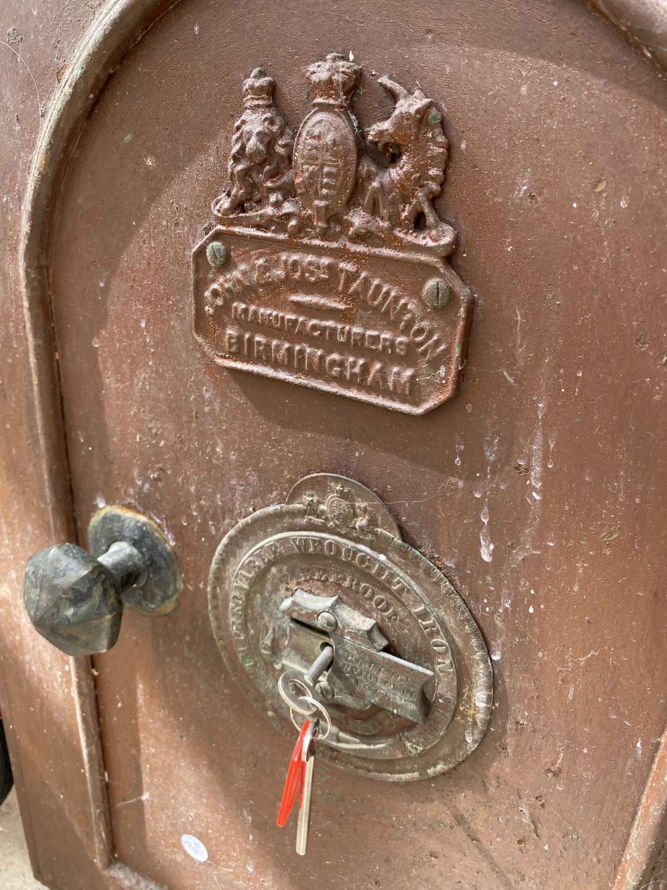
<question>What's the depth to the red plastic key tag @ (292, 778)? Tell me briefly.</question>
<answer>In camera coordinates, the red plastic key tag @ (292, 778) has a depth of 0.481 m.</answer>
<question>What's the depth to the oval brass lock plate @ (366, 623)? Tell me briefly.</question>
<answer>In camera coordinates, the oval brass lock plate @ (366, 623) has a depth of 0.466 m.</answer>
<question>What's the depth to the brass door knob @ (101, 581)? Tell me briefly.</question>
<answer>In camera coordinates, the brass door knob @ (101, 581) has a depth of 0.487 m.</answer>
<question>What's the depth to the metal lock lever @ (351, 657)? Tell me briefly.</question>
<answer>In camera coordinates, the metal lock lever @ (351, 657) has a depth of 0.470 m.</answer>
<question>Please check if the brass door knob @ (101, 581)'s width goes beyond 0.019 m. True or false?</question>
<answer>True</answer>
